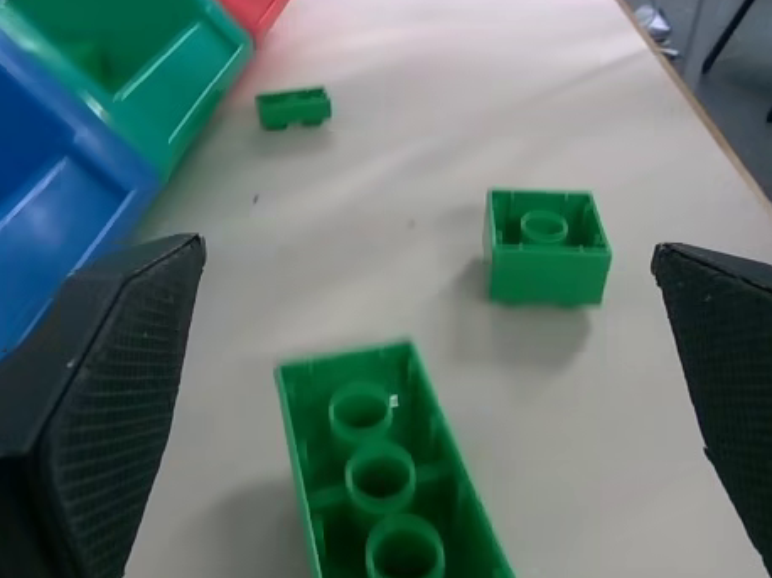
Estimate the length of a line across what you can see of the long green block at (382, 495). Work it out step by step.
Real size ≈ 2.9 cm
Edge pixels: (303, 510), (469, 480)
Apparent size = √((469 − 303)² + (510 − 480)²) = 169 px
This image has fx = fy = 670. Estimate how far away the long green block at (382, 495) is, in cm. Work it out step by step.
Depth = focal length × real size / apparent size = 670 × 2.9 / 169 = 11.5 cm
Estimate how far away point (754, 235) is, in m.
0.216
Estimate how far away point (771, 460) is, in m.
0.073
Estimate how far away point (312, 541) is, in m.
0.105
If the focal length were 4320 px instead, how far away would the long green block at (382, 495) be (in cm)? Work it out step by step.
Depth = focal length × real size / apparent size = 4320 × 2.9 / 169 = 74.1 cm
